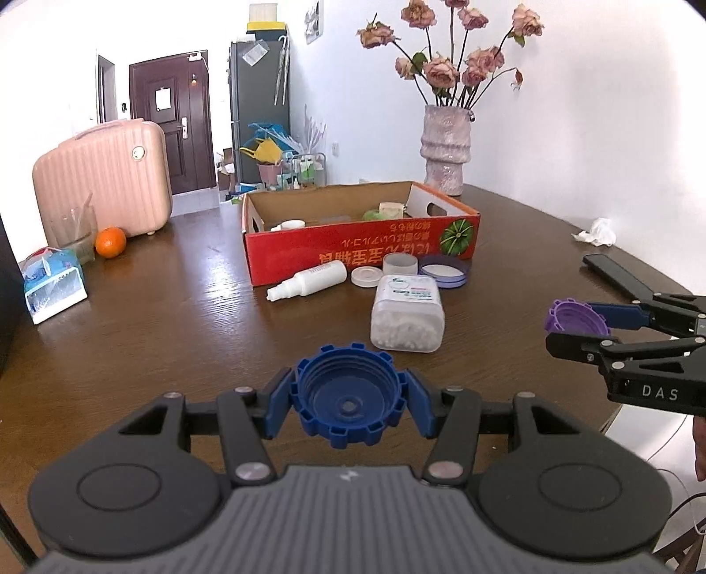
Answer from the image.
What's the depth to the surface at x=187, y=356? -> The depth of the surface at x=187, y=356 is 288 mm.
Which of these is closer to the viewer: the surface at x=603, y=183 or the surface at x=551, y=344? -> Measured from the camera, the closer of the surface at x=603, y=183 and the surface at x=551, y=344 is the surface at x=551, y=344.
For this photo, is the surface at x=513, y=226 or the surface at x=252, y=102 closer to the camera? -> Between the surface at x=513, y=226 and the surface at x=252, y=102, the one closer to the camera is the surface at x=513, y=226.
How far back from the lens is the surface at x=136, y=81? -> In this image, the depth of the surface at x=136, y=81 is roughly 3151 mm.
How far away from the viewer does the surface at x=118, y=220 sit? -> The surface at x=118, y=220 is at a depth of 532 mm.
